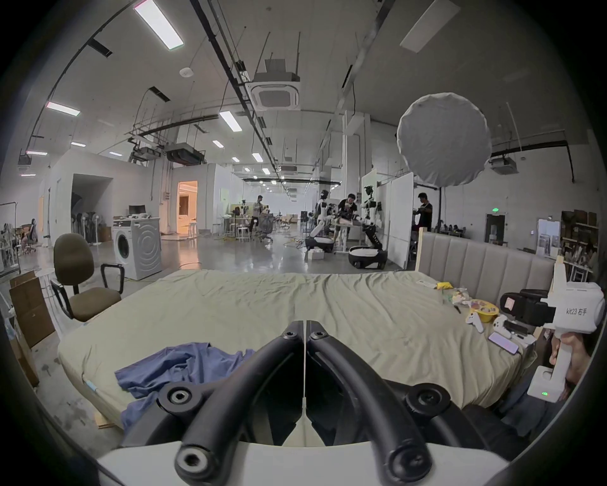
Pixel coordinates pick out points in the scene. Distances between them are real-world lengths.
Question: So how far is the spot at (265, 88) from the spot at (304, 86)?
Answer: around 303.5 centimeters

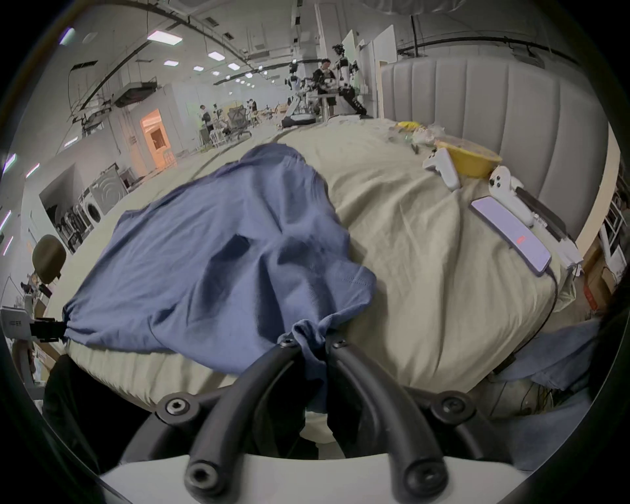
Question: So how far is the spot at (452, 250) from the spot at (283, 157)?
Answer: around 38.7 centimeters

